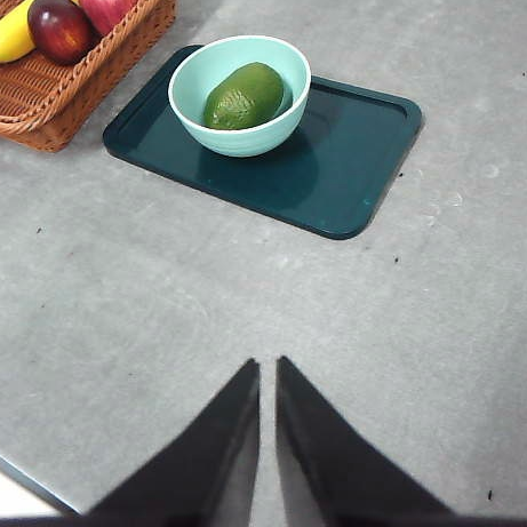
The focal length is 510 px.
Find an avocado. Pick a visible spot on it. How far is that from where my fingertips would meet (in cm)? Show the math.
Where the fingertips would meet: pixel (269, 374), depth ≈ 12.3 cm
Avocado: pixel (242, 96), depth ≈ 43.8 cm
Ahead = object depth - fingertip depth = 43.8 - 12.3 = 31.5 cm
Right of the fingertips ≈ -2.0 cm
Down from the fingertips ≈ -16.1 cm
Straight-line distance = √(ahead² + right² + down²) = √(31.5² + (-2.0)² + (-16.1)²) = 35.4 cm
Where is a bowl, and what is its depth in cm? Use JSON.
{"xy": [190, 87], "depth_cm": 45.7}
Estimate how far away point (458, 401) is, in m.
0.330
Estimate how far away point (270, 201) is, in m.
0.430
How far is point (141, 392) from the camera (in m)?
0.357
